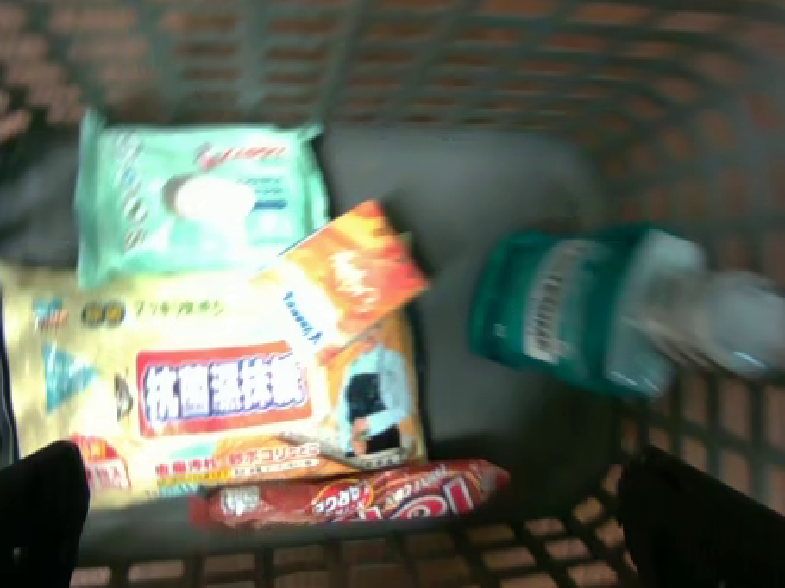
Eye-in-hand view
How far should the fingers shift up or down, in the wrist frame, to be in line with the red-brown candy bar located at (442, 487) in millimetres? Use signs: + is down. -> 158
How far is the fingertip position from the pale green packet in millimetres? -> 210
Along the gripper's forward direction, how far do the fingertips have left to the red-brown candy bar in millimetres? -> 147
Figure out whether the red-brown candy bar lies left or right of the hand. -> right
